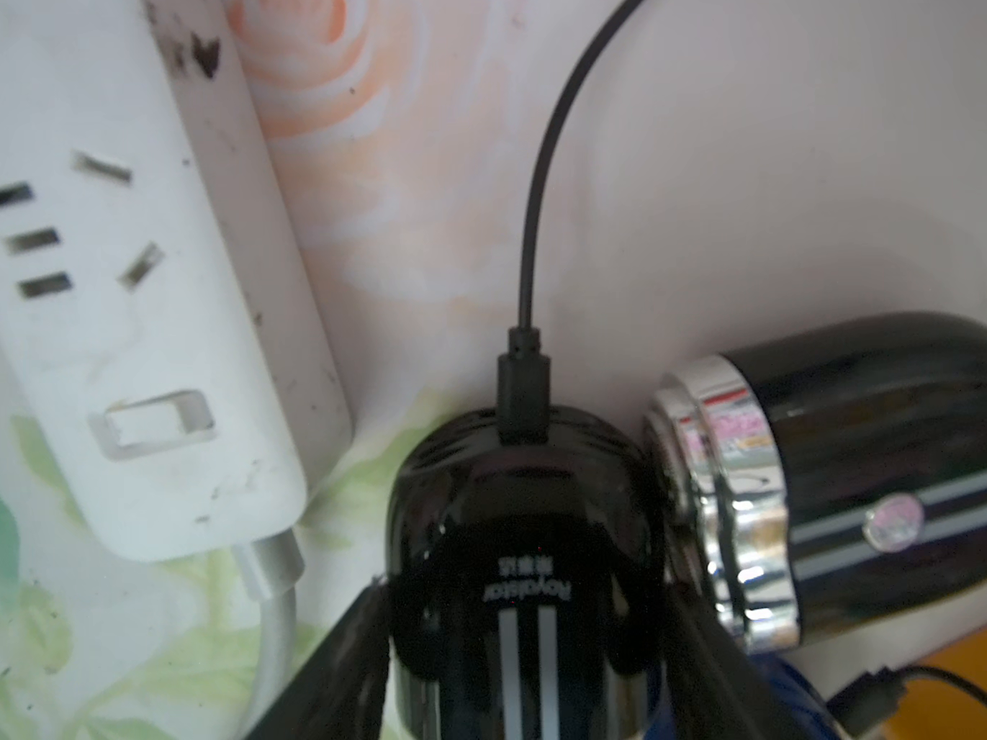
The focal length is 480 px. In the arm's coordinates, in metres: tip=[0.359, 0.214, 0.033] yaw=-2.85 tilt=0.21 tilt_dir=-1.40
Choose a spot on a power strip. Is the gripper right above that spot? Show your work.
Power strip: at (37, 18)
Going straight down, the gripper lands at: (529, 603)
Offset right in the image: about -0.071 m
Offset up in the image: about 0.095 m
Image right, in the arm's axes = (cos(yaw), sin(yaw)) = (cos(-2.85), sin(-2.85)) = (-0.958, -0.287)
Image up, in the arm's axes = (-sin(yaw), cos(yaw)) = (0.287, -0.958)
Move = offset right * image right + offset up * image up = -0.071 * (-0.958, -0.287) + 0.095 * (0.287, -0.958) = (0.095, -0.071) m
Target = tip + move = (0.359, 0.214) + (0.095, -0.071) = (0.454, 0.143) m
Length of the move = sqrt(0.095^2 + (-0.071)^2) = 0.119 m
Lined up (within 0.02 m)? 0.119 >= 0.02, so no
